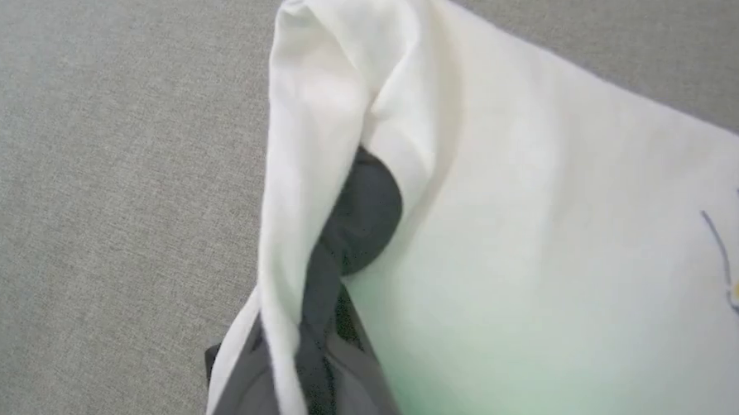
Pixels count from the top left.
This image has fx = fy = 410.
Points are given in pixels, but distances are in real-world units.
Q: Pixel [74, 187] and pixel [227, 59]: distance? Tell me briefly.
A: About 0.114 meters.
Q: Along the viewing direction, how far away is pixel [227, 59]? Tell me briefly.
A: 0.236 meters, roughly.
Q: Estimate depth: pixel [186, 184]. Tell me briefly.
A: The depth is 0.201 meters.
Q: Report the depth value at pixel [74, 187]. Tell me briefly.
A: Looks like 0.206 meters.
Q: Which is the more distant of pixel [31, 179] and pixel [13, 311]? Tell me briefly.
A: The farther one is pixel [31, 179].
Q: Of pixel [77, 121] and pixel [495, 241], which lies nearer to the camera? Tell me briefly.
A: Pixel [495, 241] is nearer.
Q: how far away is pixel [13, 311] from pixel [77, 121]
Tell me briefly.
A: My estimate is 0.116 meters.
